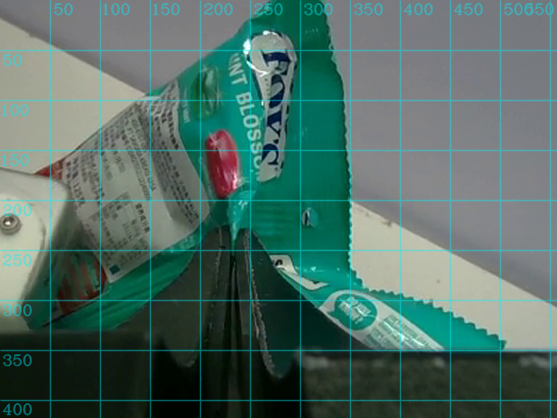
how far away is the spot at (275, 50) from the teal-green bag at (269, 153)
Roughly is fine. About 28 mm apart.
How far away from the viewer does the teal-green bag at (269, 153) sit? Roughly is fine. I'd estimate 148 mm.
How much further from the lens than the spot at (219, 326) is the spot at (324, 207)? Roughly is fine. That's about 66 mm.
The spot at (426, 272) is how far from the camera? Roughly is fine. The spot at (426, 272) sits about 798 mm away.
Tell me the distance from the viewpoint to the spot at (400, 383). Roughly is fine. Depth: 33 mm.
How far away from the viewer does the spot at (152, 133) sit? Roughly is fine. The depth is 163 mm.
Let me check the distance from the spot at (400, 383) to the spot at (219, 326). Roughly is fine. I'd say 56 mm.
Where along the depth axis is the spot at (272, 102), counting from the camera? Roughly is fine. About 147 mm from the camera.
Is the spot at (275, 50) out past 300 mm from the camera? No.
